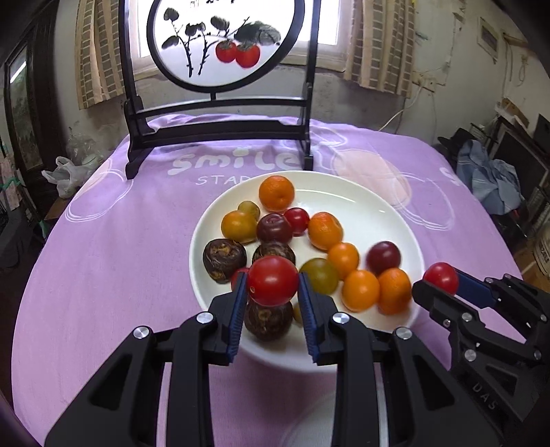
The scene depth at pixel column 395, row 291 is 15.9 cm.
The scene depth at pixel column 219, row 287 is 19.6 cm.
The scene depth at pixel column 317, row 329 is 7.4 cm.
The scene depth at pixel column 151, row 122 is 45.8 cm.
The scene depth at pixel column 363, row 54 is 54.0 cm.
